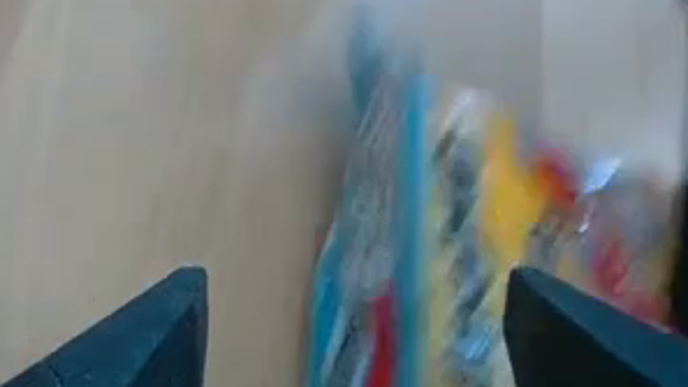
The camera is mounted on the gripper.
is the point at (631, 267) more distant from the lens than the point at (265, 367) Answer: Yes
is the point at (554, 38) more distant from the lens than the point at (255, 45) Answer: Yes
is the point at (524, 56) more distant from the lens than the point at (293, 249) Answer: Yes
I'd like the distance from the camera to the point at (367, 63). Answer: Roughly 19.6 cm from the viewpoint.
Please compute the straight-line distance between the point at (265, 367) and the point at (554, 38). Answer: About 15.8 cm apart.
